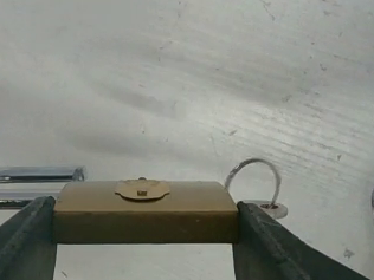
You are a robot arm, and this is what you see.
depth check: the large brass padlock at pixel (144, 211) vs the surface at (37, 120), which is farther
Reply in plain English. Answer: The surface at (37, 120) is farther.
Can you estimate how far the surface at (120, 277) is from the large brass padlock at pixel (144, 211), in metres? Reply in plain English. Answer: Around 0.202 meters.
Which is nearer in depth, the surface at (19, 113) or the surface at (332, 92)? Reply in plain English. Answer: The surface at (332, 92), I think.
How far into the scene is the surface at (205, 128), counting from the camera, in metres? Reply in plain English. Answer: Somewhere near 0.279 meters.
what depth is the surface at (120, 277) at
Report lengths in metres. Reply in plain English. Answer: 0.329 meters, roughly.
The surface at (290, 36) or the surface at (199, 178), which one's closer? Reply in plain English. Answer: The nearer one is the surface at (290, 36).
